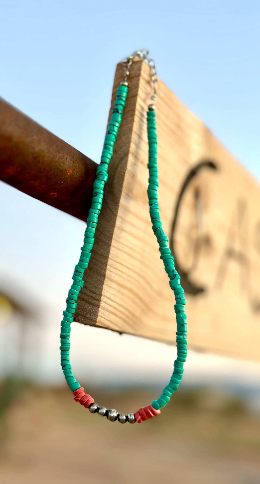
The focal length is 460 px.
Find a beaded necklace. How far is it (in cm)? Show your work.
Position in the image: (162, 249)
Endpoints: (121, 421), (136, 52)
Span in the image = √((136 − 121)² + (421 − 52)²) = 369 px
Physical span ≈ 20.0 cm
Distance from the camera = focal length × physical span ÷ span in the image = 460 × 20.0 ÷ 369 = 24.9 cm
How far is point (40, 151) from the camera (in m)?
0.21
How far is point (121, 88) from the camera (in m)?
0.28
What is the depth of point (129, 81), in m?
0.29
